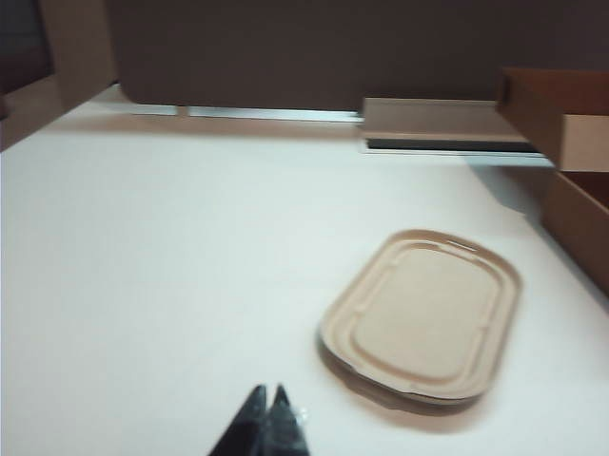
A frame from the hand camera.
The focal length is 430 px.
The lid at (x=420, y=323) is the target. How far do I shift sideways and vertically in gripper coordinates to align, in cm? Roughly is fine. right 9 cm and down 14 cm
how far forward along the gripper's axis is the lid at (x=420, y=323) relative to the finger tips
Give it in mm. 189 mm
